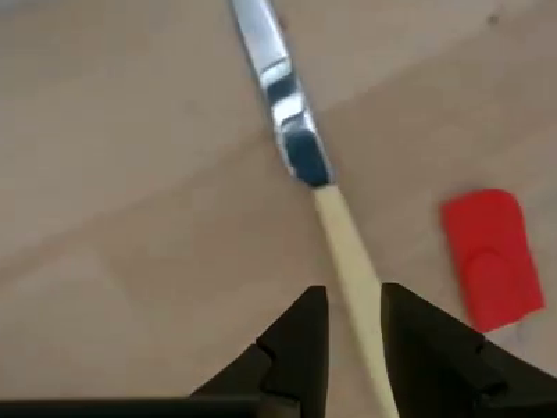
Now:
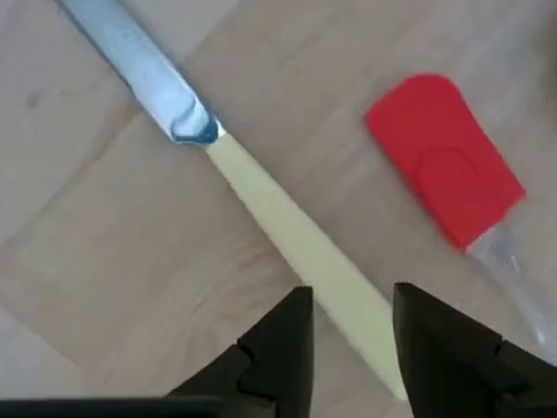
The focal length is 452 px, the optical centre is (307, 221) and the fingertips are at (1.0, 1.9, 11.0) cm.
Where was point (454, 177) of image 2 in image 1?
[495, 276]
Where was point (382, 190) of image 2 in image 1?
[434, 267]
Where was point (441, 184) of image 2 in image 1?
[483, 278]
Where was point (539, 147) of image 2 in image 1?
out of view
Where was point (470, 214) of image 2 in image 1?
[496, 308]
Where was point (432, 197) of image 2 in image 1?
[472, 286]
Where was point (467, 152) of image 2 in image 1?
[510, 260]
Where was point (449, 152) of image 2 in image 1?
[497, 255]
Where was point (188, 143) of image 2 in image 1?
[300, 180]
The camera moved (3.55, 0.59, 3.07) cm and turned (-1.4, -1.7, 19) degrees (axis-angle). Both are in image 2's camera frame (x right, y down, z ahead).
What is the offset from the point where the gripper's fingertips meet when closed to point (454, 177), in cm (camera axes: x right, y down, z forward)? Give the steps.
In image 1: (495, 276)
Lens distortion: small
With the camera's turn undone = (495, 276) rotated by (1.4, 1.7, -19) degrees = (517, 199)
Disparity in x = 517 − 454 = 63 px
Pixels from centre = 517 − 307 = 210 px
Depth = (focal length × move right − pixels from centre × move ahead) / disparity = (452 × 3.55 − 210 × 3.07) / 63 = (1604.6 − 644.7) / 63 = 959.9 / 63 = 15.2 cm
Right of the camera = (x − centre x) × depth / focal length = (454 − 307) × 15.2 / 452 = 4.9 cm
Down from the camera = (y − centre y) × depth / focal length = (177 − 221) × 15.2 / 452 = -1.5 cm
From the fingertips = (right, down, depth) − fingertips = (4.9, -1.5, 15.2) − (1.0, 1.9, 11.0) = (3.9, -3.4, 4.2) cm
Would the fingertips close on that exact spot? no
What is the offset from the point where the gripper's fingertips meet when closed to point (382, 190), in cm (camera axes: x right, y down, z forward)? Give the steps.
In image 1: (434, 267)
Lens distortion: small
With the camera's turn undone = (434, 267) rotated by (1.4, 1.7, -19) degrees = (455, 210)
Disparity in x = 455 − 382 = 73 px
Pixels from centre = 455 − 307 = 148 px
Depth = (focal length × move right − pixels from centre × move ahead) / disparity = (452 × 3.55 − 148 × 3.07) / 73 = (1604.6 − 454.36) / 73 = 1150.24 / 73 = 15.8 cm
Right of the camera = (x − centre x) × depth / focal length = (382 − 307) × 15.8 / 452 = 2.6 cm
Down from the camera = (y − centre y) × depth / focal length = (190 − 221) × 15.8 / 452 = -1.1 cm
From the fingertips = (right, down, depth) − fingertips = (2.6, -1.1, 15.8) − (1.0, 1.9, 11.0) = (1.6, -3.0, 4.8) cm
Would the fingertips close on that exact spot? no
